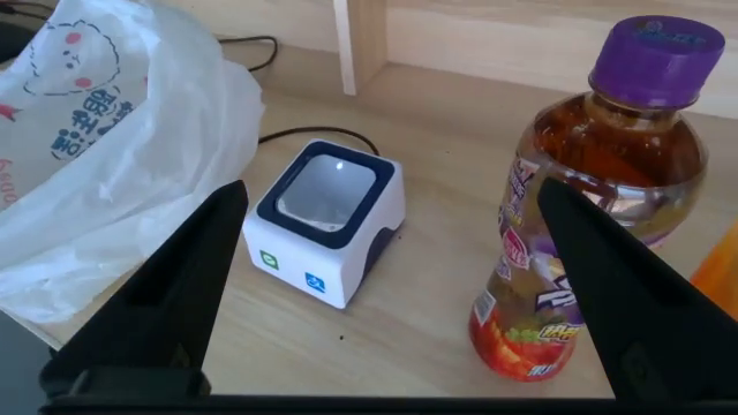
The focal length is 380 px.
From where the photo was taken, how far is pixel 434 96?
45.6 cm

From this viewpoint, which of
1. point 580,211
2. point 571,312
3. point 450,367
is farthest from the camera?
point 450,367

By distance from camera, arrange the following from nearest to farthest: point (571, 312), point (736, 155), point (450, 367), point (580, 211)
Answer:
point (580, 211) < point (571, 312) < point (450, 367) < point (736, 155)

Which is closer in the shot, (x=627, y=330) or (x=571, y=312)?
(x=627, y=330)

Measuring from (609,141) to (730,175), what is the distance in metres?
0.308

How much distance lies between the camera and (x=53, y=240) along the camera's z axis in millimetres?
245

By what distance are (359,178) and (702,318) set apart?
24.4 cm

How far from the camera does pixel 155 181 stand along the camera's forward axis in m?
0.269

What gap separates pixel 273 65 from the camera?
58.4 cm

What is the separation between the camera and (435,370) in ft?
0.799

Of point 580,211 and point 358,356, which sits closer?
point 580,211

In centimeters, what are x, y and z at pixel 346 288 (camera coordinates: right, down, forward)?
(-1.5, 5.9, 27.3)

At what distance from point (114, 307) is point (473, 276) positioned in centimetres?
25.7

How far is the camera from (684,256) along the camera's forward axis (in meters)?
0.289

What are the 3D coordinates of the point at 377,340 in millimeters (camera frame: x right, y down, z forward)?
(7, 93, 262)

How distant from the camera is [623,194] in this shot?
0.427 ft

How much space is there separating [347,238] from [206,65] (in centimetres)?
18.6

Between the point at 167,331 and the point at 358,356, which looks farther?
the point at 358,356

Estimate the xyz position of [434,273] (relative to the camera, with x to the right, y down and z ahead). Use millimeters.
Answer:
(52, 52, 295)

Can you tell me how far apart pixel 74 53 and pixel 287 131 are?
0.718 feet

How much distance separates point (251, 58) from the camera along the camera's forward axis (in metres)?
0.606

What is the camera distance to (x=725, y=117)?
0.372m

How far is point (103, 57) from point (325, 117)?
23.8 cm
